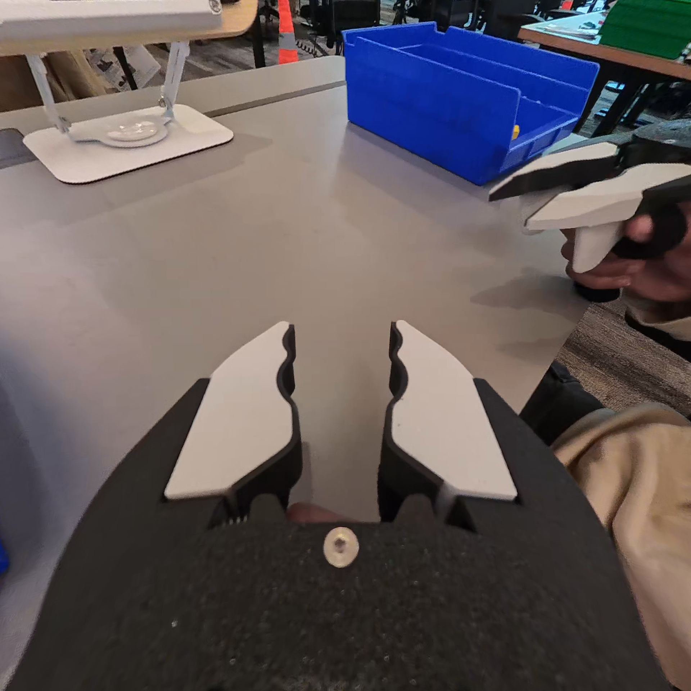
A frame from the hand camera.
the grey table located at (261,243) observed depth (mm): 292
pixel (677,635) depth (mm): 180
measured depth of pixel (122,638) (mm): 40
Euclidean pixel (122,638)–the blue divided box located at (430,101) (mm): 499
real distance pixel (75,28) to the grey table located at (261,243) (mm): 224
